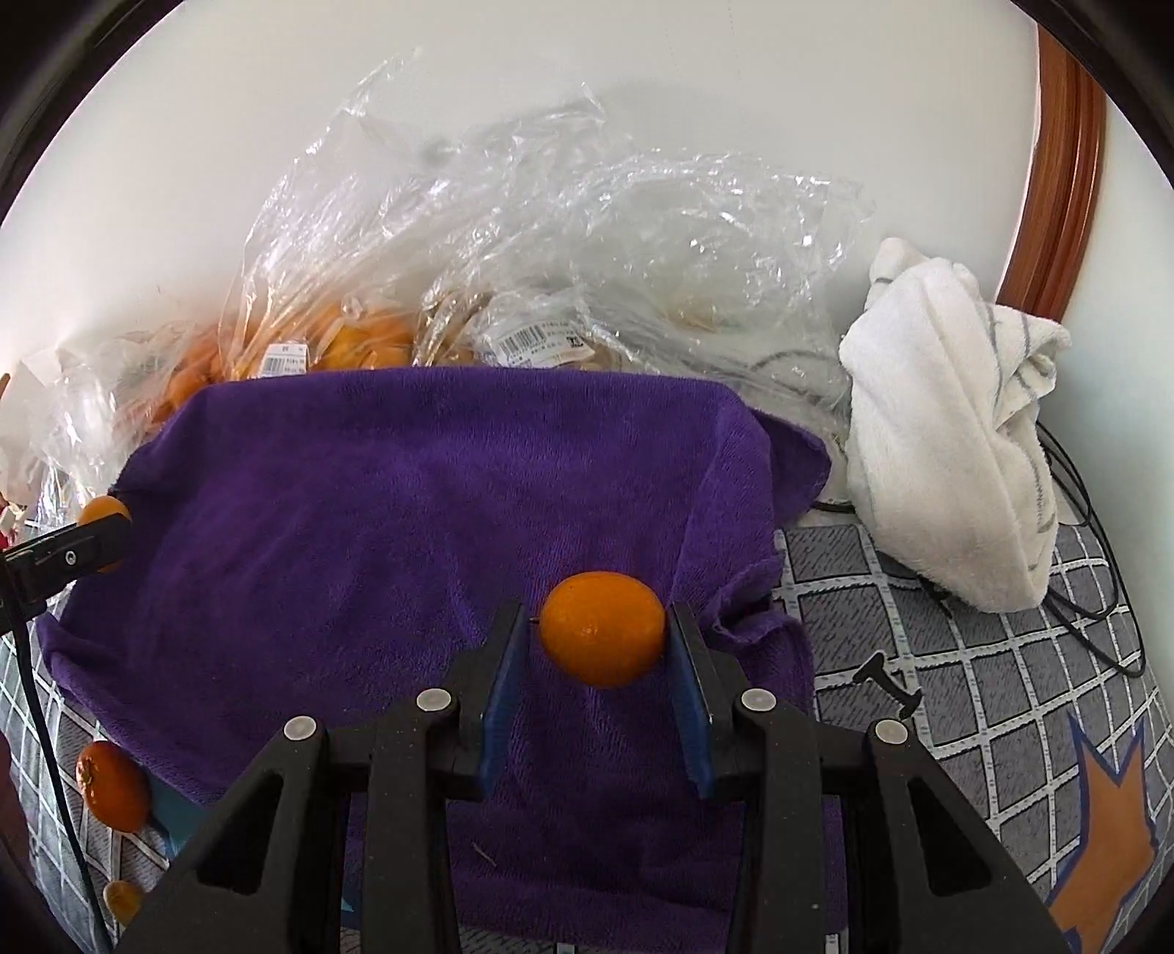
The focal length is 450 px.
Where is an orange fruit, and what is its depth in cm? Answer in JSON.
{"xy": [601, 624], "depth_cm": 10.4}
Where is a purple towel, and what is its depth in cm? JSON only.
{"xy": [332, 534], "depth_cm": 17.9}
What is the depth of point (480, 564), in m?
0.171
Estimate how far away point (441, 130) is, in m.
0.213
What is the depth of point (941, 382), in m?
0.149
